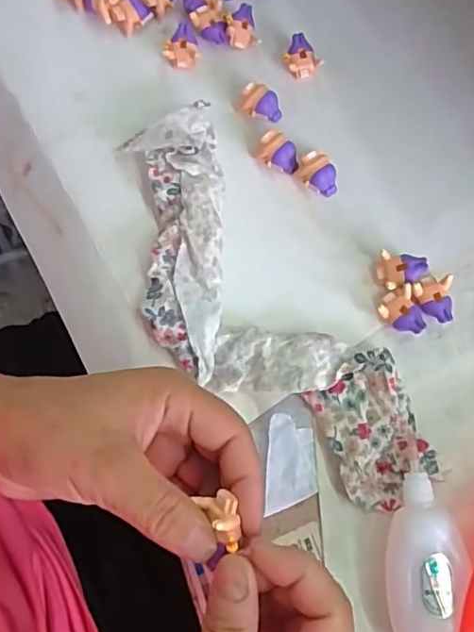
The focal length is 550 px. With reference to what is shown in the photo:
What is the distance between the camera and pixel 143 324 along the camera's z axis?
347mm

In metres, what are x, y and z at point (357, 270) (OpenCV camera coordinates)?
(0.081, -0.031, 0.358)

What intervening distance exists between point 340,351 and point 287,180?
0.407ft

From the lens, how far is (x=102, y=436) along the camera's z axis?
0.25 m

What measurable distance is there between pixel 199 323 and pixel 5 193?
184 mm

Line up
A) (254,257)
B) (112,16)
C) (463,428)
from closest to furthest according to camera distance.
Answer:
(463,428), (254,257), (112,16)

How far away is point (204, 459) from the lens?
0.30 meters

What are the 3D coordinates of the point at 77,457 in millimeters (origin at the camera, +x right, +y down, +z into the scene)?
(-64, 57, 246)

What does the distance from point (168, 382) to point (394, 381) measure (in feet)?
0.45

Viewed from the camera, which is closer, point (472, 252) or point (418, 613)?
point (418, 613)

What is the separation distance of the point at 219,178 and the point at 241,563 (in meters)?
0.23

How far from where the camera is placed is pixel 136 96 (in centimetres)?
39.1

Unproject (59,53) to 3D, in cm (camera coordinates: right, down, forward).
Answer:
(-12.9, -19.6, 40.6)

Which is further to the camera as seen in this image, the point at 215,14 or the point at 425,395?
the point at 215,14

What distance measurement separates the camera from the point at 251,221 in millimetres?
369

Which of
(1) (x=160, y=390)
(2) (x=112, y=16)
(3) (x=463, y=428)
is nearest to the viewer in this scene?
(1) (x=160, y=390)

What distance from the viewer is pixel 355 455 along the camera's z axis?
319 mm

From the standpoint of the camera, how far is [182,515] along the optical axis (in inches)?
9.97

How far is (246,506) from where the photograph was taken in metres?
0.26

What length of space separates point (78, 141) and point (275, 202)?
145 mm

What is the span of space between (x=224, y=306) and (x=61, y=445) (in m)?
0.14

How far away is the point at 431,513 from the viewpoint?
296 mm

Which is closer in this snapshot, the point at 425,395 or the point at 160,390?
the point at 160,390
